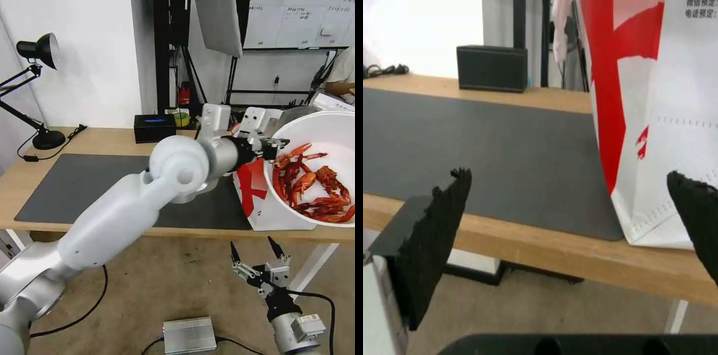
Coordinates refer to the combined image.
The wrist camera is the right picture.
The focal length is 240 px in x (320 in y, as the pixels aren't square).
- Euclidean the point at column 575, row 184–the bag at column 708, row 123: 6.8 inches
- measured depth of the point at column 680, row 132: 7.9 inches
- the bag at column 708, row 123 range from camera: 7.6 inches
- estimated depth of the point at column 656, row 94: 7.8 inches
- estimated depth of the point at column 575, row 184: 13.2 inches
